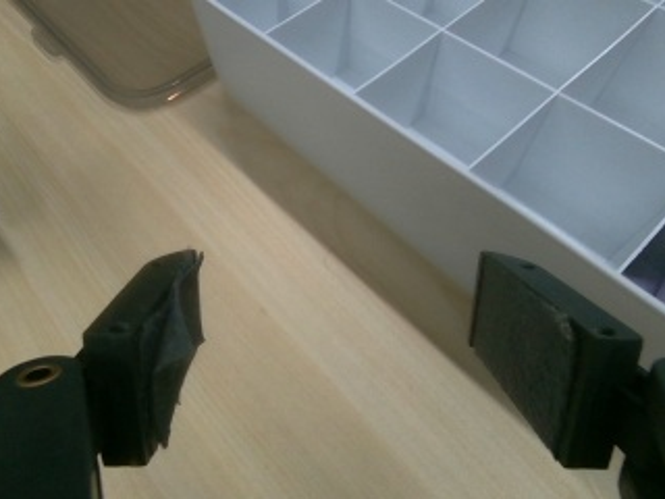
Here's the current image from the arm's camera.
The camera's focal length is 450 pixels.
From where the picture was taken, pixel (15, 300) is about 213 mm away.
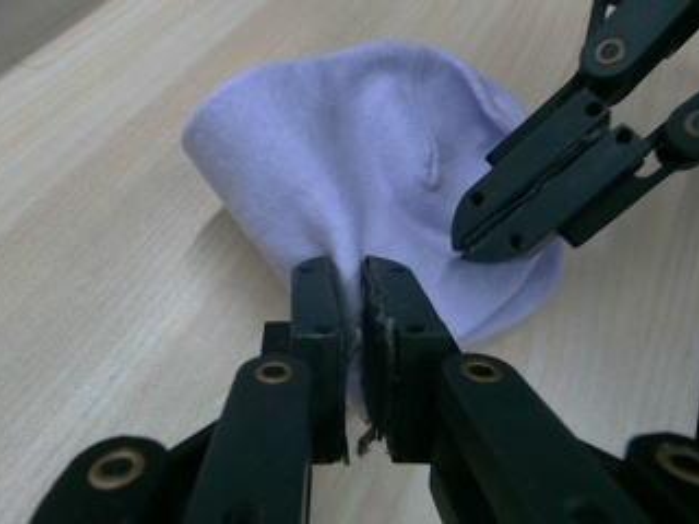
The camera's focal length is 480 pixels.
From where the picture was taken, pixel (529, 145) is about 95 mm away.
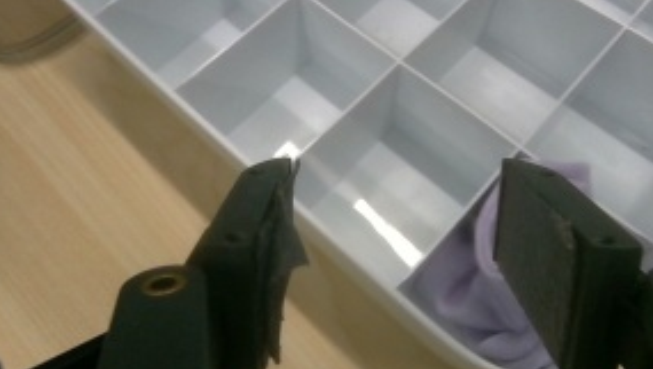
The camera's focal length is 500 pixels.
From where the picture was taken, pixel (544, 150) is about 247 mm away.
